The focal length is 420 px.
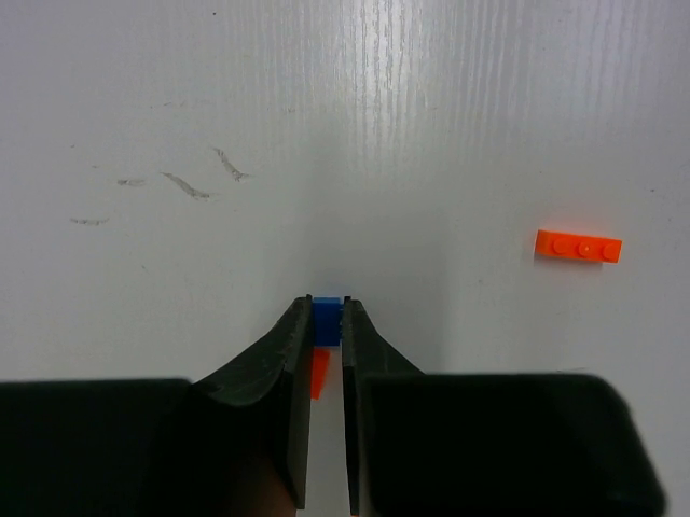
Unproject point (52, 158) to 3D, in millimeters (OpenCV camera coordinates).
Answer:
(-106, -36, 149)

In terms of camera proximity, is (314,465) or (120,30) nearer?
(120,30)

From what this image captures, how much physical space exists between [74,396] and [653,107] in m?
0.169

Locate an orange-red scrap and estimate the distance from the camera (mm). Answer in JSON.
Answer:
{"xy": [320, 372], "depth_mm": 151}

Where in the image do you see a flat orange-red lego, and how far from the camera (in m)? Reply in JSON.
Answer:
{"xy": [579, 248], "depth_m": 0.136}

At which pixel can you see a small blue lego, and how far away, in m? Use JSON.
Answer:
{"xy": [326, 319], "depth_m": 0.144}

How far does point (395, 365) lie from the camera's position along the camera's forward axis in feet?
0.291

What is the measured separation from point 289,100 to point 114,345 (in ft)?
0.365

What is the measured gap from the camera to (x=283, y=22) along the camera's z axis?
0.137 m

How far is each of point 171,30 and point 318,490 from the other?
17.5cm

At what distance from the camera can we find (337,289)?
0.494 ft

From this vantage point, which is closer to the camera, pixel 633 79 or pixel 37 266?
pixel 633 79

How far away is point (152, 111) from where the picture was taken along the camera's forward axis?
0.144 metres

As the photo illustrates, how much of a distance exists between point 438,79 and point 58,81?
13.0 cm

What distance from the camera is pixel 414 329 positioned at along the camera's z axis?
151 mm

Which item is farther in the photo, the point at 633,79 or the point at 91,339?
the point at 91,339

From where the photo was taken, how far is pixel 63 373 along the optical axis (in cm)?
16.2

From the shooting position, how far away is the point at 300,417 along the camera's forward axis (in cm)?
10.9

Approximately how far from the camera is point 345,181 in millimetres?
145

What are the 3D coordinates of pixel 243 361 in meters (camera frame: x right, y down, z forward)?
(-0.023, 0.022, 0.092)
